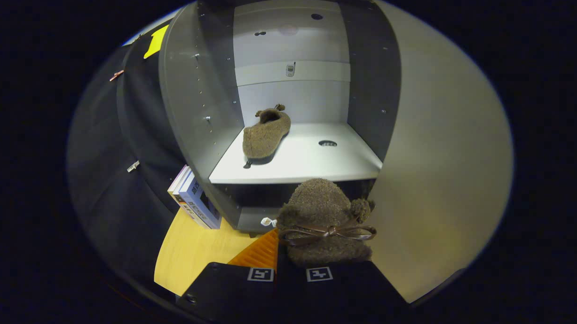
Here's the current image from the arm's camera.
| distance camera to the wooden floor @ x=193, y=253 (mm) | 351 |
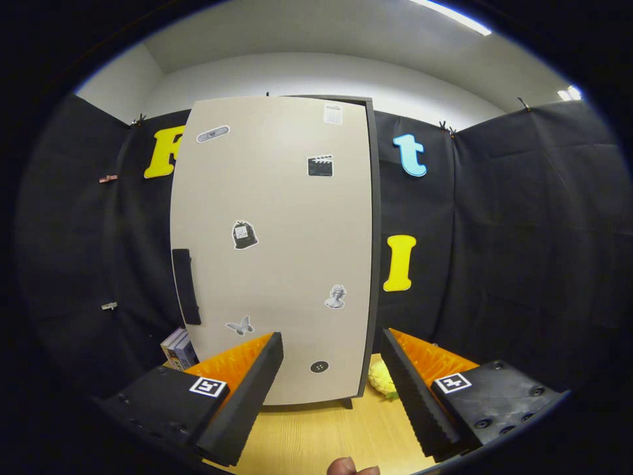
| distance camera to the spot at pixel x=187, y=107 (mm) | 702 |
